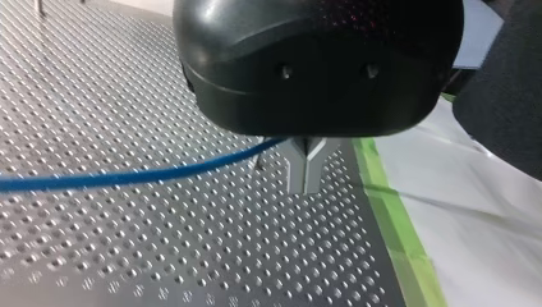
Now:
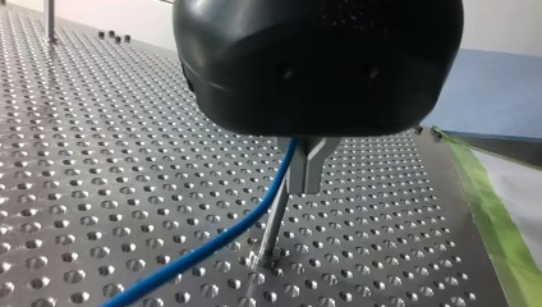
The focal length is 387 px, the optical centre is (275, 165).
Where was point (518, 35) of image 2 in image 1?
out of view
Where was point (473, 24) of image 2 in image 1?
out of view
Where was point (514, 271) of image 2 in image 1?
[365, 154]
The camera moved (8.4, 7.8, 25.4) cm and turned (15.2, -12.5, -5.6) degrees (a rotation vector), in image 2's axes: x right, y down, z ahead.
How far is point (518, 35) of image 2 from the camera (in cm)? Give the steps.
Same point in image 1: out of view, so can't triangulate
Estimated depth ≈ 107.5 cm
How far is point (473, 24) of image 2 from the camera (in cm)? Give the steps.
Same point in image 1: out of view, so can't triangulate
Estimated depth ≈ 102.3 cm
